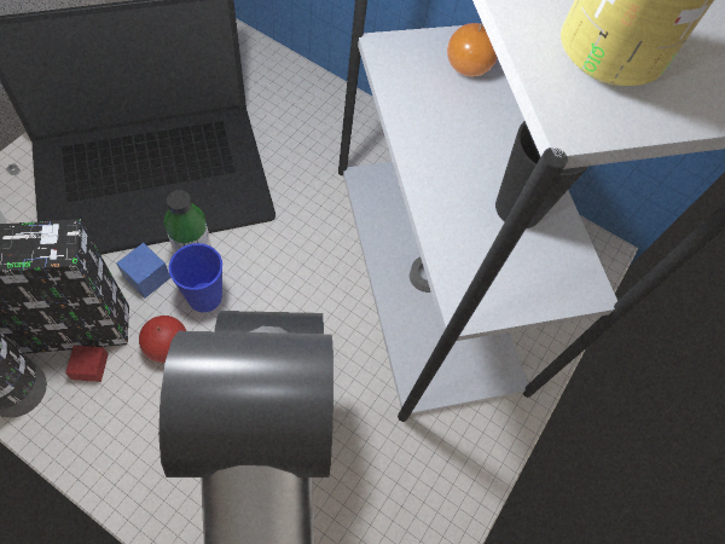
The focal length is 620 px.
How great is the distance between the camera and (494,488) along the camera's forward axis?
2.703 ft

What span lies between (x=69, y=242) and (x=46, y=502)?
1076mm

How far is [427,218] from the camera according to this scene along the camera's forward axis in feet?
2.180

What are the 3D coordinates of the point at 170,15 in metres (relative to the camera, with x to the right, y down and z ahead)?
(-0.281, -0.377, 0.898)

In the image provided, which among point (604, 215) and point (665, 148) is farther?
point (604, 215)

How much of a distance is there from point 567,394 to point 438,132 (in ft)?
4.005

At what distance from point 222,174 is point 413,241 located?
1.083 feet

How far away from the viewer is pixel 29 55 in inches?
34.72

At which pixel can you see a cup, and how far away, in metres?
(196, 273), 0.895 metres

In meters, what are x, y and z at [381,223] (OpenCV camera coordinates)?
(0.030, -0.079, 0.989)

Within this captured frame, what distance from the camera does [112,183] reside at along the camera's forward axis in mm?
975

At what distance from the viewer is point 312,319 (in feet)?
2.160

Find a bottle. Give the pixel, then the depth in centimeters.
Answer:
[185,221], 81.4 centimeters

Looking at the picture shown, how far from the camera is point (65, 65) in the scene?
2.992 feet

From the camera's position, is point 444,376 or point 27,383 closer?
point 27,383

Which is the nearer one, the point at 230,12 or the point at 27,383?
the point at 27,383

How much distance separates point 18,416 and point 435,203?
60.9 centimetres

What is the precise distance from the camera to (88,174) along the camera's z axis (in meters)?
0.979

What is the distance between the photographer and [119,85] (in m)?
0.965

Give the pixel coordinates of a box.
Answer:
[45,285]
